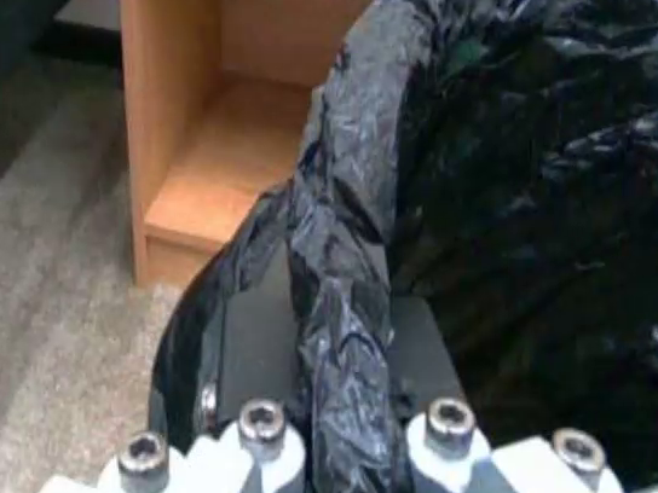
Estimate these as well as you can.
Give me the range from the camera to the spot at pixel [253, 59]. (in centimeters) about 84.2cm
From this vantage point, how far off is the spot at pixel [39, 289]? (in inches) about 24.1in
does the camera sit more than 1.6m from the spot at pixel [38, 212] no
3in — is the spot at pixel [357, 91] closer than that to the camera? no
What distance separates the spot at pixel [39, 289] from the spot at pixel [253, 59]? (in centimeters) about 38.7cm
